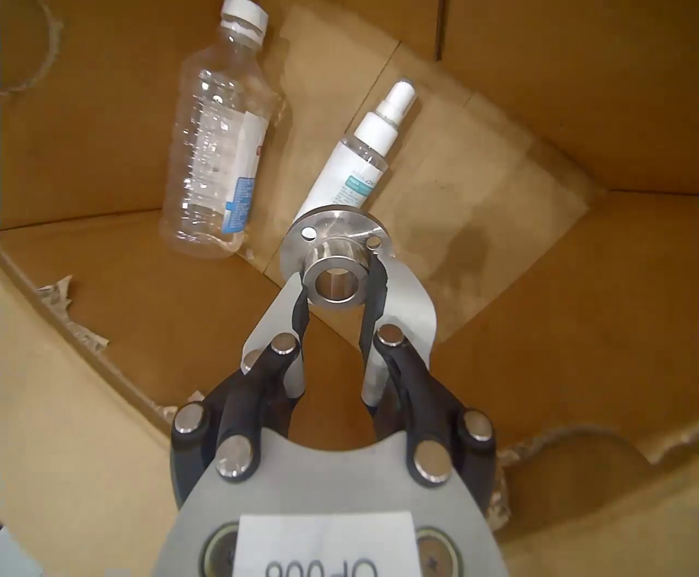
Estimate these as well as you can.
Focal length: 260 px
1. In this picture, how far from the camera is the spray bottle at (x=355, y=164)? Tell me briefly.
The estimated depth of the spray bottle at (x=355, y=164) from the camera is 0.17 m.
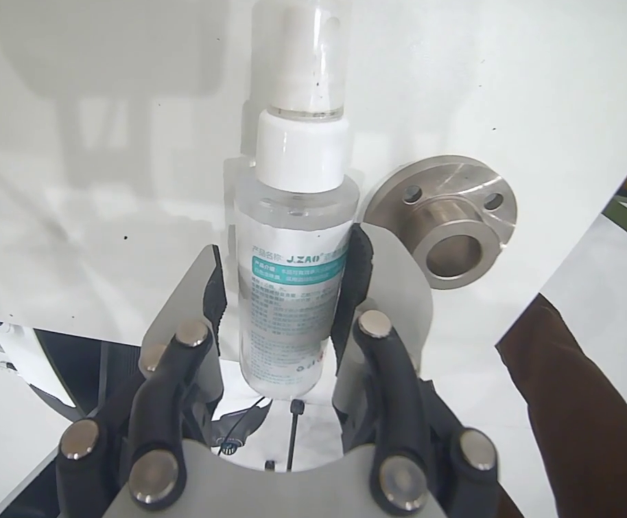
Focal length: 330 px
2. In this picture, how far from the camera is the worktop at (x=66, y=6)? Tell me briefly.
The estimated depth of the worktop at (x=66, y=6) from the camera is 0.09 m.
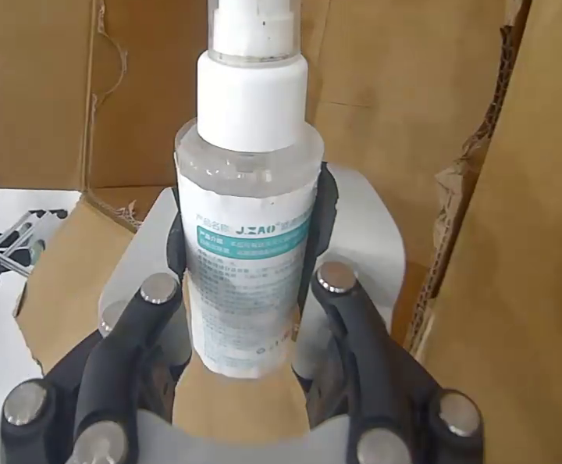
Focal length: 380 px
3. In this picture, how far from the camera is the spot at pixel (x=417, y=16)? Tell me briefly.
The estimated depth of the spot at pixel (x=417, y=16) from the camera is 0.27 m.
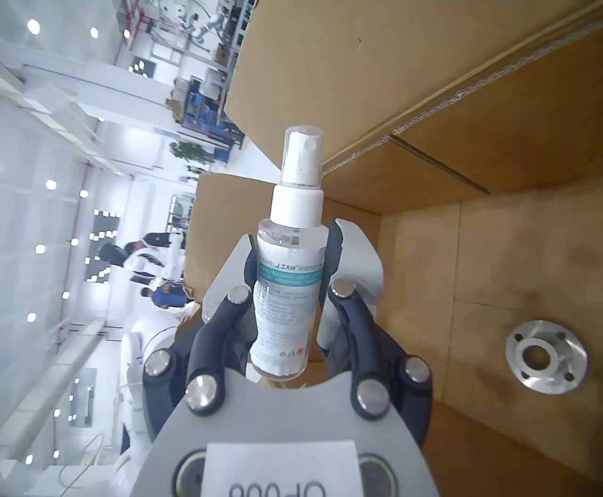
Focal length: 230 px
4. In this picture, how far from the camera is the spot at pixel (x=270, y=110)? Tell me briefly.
The estimated depth of the spot at pixel (x=270, y=110) from the camera is 0.19 m.
